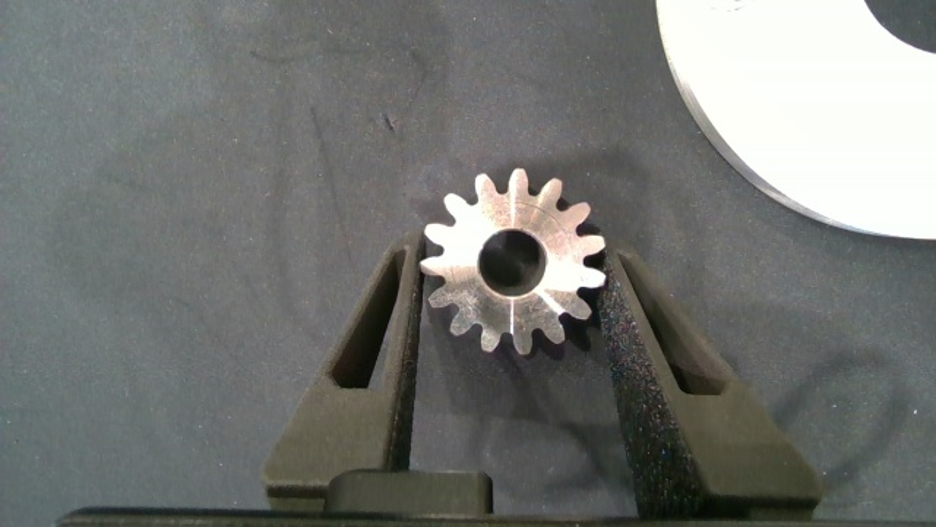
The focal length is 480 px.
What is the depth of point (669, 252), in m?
0.130
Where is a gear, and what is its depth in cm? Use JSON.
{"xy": [512, 268], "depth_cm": 12.4}
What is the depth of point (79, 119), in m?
0.137
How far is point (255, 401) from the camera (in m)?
0.142
